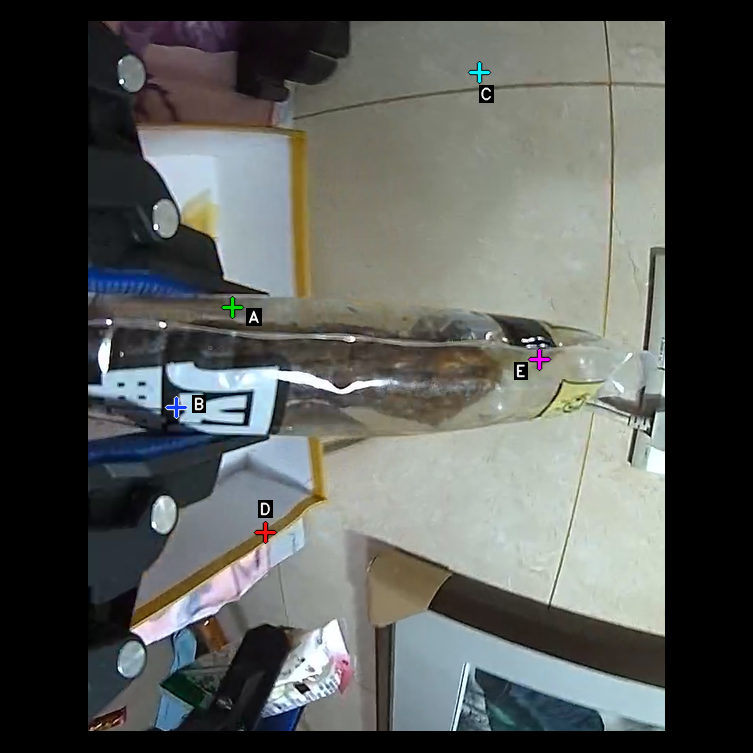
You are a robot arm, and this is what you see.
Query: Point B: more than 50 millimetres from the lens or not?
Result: yep
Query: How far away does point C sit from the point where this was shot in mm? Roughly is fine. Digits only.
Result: 345
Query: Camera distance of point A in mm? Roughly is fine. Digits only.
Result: 95
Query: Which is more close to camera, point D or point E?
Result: point E
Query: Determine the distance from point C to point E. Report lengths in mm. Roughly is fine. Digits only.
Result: 352
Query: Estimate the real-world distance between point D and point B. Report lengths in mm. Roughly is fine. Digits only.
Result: 328
